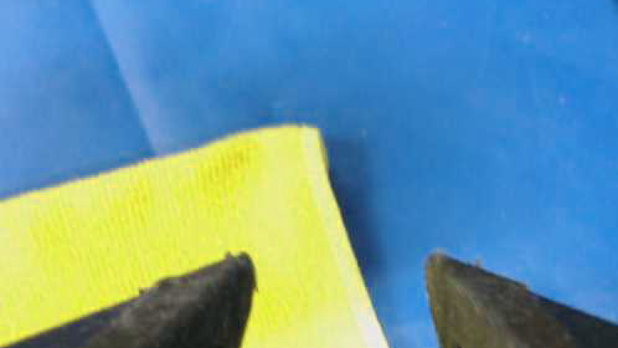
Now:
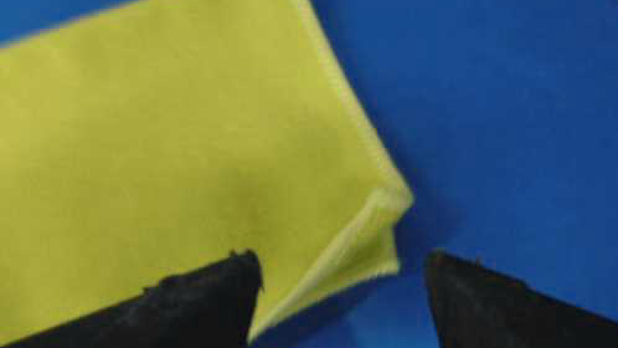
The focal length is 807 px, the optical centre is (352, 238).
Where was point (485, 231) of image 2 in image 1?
out of view
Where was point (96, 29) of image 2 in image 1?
[60, 197]
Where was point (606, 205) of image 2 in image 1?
out of view
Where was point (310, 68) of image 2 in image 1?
[326, 275]
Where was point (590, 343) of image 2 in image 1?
on the gripper
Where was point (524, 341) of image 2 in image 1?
on the gripper
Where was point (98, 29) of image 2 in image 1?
[64, 197]
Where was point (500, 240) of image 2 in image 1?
out of view
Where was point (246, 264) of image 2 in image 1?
on the gripper
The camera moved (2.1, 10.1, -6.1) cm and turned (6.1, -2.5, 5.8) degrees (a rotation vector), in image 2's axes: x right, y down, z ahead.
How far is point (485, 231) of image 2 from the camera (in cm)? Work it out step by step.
Match in image 1: out of view, so can't triangulate
Depth ≈ 29.9 cm
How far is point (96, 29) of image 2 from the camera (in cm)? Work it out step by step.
Match in image 1: (60, 197)
Lens distortion: small
With the camera's turn undone = (60, 197) rotated by (-6.1, 2.5, -5.8) degrees = (100, 310)
Shift in y = 310 − 29 = 281 px
Pixels from centre = 310 − 238 = 72 px
Depth = (focal length × move down − pixels from centre × move ahead) ÷ shift = (807 × 10.1 − 72 × (-6.1)) ÷ 281 = (8150.7 − (-439.2)) ÷ 281 = 8589.9 ÷ 281 = 30.6 cm
